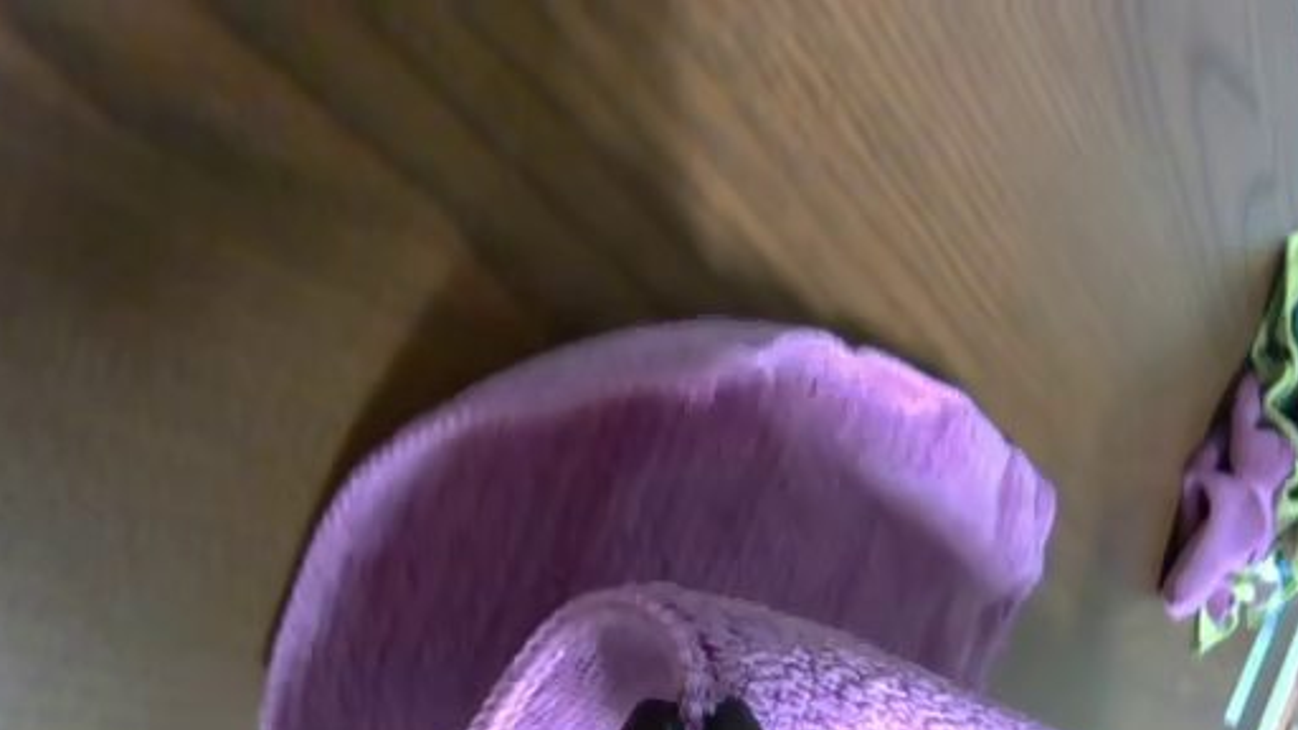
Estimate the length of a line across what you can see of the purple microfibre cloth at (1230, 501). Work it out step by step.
Real span ~ 13.7 cm
Opposite edges: (1200, 606), (1261, 394)
Span in the image = sqrt((1261 - 1200)**2 + (606 - 394)**2) = 221 px
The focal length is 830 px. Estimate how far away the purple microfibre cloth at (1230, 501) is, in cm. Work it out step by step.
Depth = focal length * real span / span in the image = 830 * 13.7 / 221 = 51.5 cm
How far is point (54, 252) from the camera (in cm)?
11.3
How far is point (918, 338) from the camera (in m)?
0.265
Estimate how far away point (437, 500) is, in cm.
16.2
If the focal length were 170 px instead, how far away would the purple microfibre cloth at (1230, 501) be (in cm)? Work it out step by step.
Depth = focal length * real span / span in the image = 170 * 13.7 / 221 = 10.5 cm
